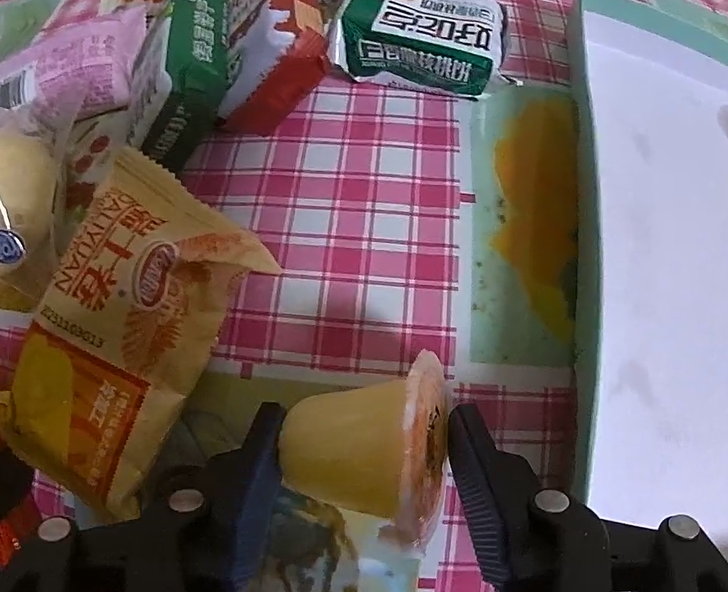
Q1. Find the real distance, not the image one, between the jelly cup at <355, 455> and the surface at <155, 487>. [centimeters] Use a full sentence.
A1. The 3D distance between the jelly cup at <355, 455> and the surface at <155, 487> comes to 7.4 cm.

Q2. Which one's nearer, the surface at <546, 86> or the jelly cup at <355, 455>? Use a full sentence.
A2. Of the jelly cup at <355, 455> and the surface at <546, 86>, the one nearer the lens is the jelly cup at <355, 455>.

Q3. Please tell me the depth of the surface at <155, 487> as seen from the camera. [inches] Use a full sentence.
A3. The range from the camera to the surface at <155, 487> is 4.9 in.

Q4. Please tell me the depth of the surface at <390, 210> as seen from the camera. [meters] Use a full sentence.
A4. Along the camera's viewing axis, the surface at <390, 210> is 0.151 m out.

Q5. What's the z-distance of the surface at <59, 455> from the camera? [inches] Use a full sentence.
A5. Looking through the camera, the surface at <59, 455> is about 3.7 in away.

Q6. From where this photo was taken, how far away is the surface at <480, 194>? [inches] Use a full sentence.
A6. The camera is separated from the surface at <480, 194> by 6.0 in.

